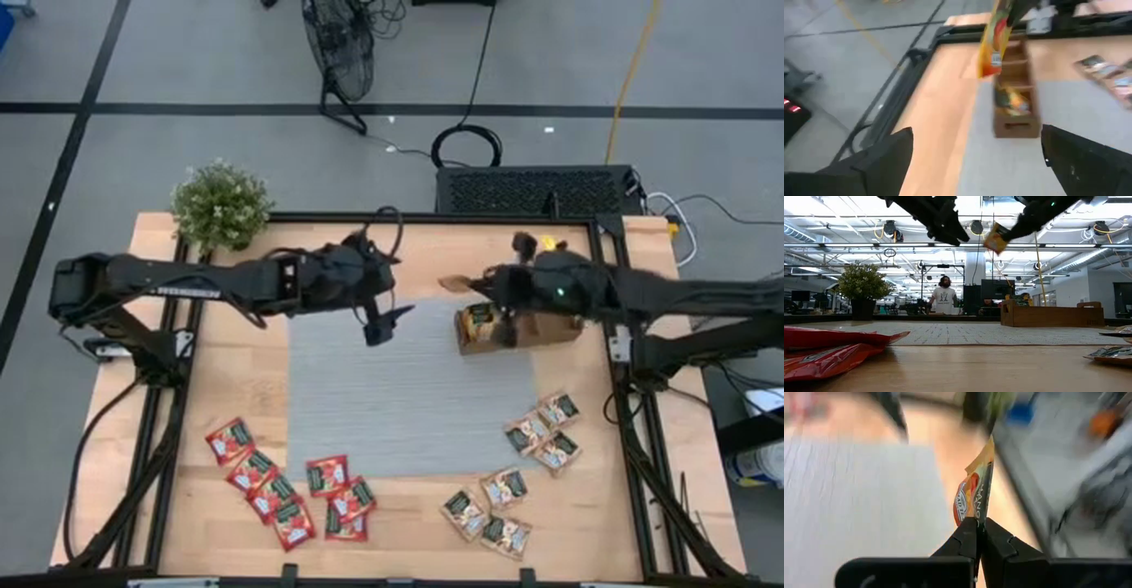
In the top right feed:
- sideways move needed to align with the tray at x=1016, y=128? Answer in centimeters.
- right 8.6 centimetres
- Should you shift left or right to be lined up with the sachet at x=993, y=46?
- right
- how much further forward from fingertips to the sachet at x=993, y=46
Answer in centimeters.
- 7.0 centimetres
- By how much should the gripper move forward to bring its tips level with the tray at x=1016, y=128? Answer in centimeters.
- 17.0 centimetres
